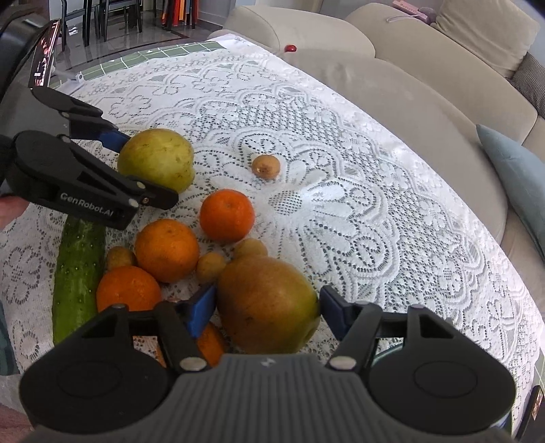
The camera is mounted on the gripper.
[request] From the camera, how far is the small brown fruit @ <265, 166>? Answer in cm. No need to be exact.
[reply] Approx. 24 cm.
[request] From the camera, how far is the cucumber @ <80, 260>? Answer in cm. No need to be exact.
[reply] Approx. 14 cm.
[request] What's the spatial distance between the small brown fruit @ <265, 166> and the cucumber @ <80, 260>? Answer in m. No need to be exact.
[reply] Approx. 0.18 m.
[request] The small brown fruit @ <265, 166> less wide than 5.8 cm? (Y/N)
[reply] Y.
